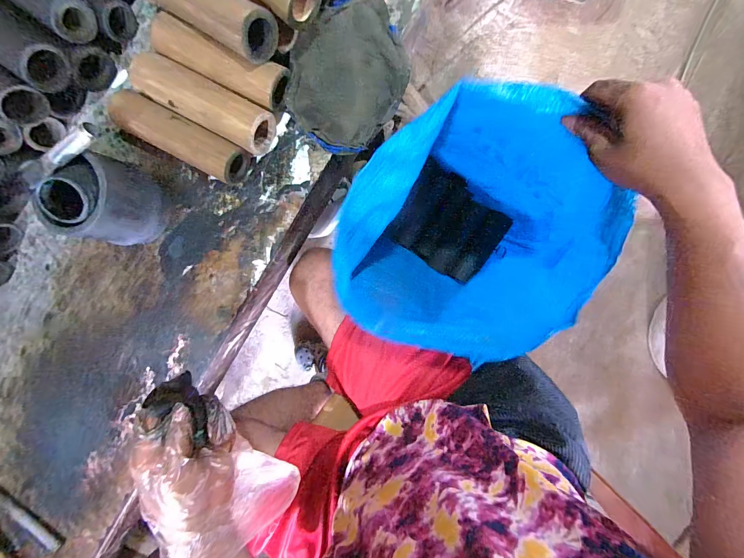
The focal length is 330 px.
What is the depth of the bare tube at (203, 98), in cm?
42.5
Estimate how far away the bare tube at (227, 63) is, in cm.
41.4
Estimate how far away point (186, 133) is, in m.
0.408
